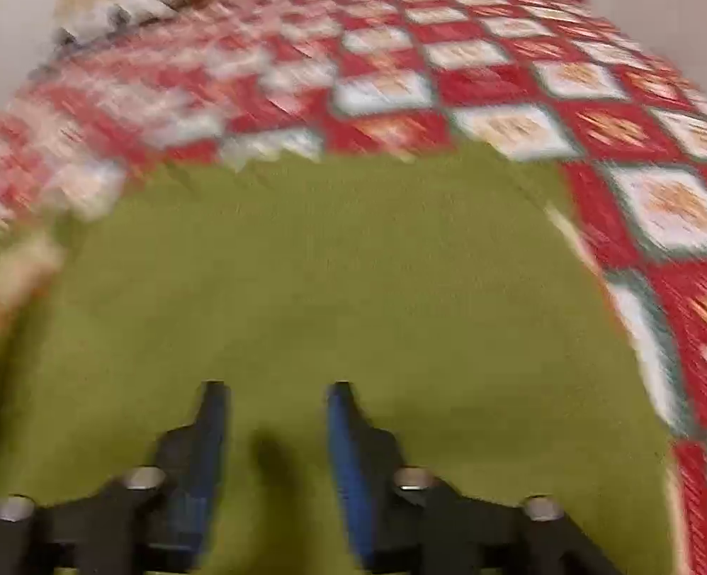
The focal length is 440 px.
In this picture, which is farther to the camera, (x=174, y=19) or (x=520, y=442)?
(x=174, y=19)

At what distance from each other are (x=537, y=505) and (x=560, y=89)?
0.365 m

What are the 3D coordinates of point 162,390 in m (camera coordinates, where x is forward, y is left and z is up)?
(0.160, 0.075, -0.042)

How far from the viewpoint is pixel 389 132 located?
0.308 m

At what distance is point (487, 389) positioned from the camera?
0.473ft

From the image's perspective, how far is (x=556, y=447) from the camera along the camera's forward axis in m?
0.126

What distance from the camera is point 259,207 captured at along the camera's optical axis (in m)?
0.253

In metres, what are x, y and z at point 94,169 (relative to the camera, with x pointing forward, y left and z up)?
(0.367, 0.252, 0.119)

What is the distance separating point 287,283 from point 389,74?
288 mm

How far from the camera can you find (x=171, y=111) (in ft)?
1.421

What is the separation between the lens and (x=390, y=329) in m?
0.171

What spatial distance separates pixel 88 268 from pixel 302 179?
145mm

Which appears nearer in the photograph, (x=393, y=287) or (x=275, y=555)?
(x=275, y=555)

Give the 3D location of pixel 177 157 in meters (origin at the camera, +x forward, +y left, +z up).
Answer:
(0.340, 0.147, 0.112)

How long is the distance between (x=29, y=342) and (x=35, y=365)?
0.021m

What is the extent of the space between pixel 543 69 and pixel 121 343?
42.2cm

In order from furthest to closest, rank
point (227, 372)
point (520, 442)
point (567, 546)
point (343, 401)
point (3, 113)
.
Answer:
point (3, 113), point (227, 372), point (520, 442), point (343, 401), point (567, 546)

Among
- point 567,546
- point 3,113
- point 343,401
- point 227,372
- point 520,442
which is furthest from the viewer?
point 3,113

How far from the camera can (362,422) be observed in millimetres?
99

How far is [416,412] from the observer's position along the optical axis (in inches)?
5.62

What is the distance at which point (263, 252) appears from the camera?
0.220 meters

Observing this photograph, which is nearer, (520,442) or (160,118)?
(520,442)

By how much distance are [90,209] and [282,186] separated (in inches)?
6.89
